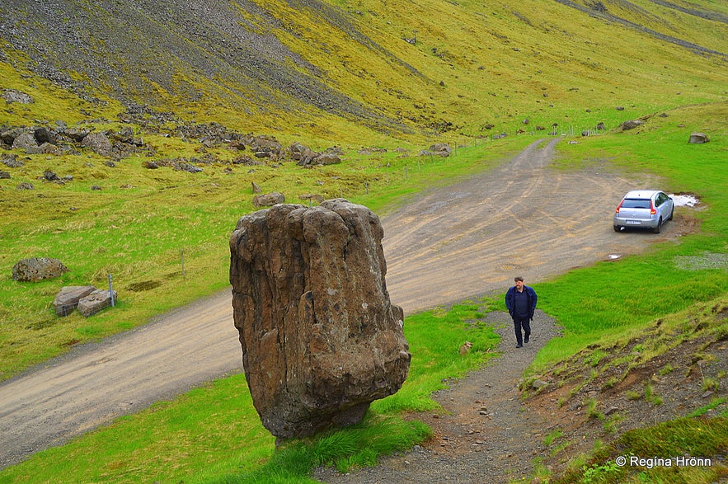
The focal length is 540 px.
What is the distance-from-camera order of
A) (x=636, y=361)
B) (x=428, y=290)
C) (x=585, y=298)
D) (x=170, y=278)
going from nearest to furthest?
(x=636, y=361), (x=585, y=298), (x=428, y=290), (x=170, y=278)

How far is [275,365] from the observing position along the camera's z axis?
38.8 ft

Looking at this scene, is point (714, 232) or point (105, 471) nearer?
point (105, 471)

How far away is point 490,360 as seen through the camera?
650 inches

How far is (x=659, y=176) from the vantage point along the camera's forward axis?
43.8 m

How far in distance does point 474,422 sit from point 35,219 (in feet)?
137

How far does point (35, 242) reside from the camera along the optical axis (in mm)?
37906

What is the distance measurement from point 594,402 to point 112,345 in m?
20.8

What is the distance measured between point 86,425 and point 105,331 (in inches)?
347

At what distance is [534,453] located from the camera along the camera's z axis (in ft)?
31.8

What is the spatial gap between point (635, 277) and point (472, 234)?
12490mm

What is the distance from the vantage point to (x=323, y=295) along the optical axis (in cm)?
1085

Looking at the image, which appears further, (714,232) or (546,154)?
(546,154)

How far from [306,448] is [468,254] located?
70.3 feet

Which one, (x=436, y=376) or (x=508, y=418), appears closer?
(x=508, y=418)

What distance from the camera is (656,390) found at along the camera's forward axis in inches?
391

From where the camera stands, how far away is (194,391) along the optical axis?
18828 millimetres

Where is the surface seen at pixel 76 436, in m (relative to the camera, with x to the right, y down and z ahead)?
(-9.00, 6.09, 16.88)

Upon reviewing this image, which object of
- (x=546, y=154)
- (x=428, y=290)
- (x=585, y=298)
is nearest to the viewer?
(x=585, y=298)

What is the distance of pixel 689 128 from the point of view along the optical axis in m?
60.6

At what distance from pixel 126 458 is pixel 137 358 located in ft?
27.4

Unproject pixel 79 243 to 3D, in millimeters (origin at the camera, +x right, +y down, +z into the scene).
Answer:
(-19793, 115, 37531)

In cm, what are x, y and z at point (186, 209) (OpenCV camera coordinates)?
(-1466, -266, 4459)
